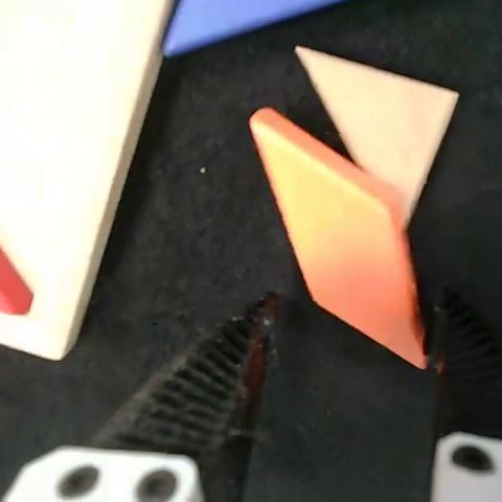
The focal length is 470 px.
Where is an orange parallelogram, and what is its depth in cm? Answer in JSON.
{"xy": [341, 213], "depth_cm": 11.4}
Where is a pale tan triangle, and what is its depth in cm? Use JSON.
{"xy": [390, 117], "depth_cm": 11.4}
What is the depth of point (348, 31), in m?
0.110
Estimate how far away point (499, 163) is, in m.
0.123
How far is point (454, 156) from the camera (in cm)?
12.2
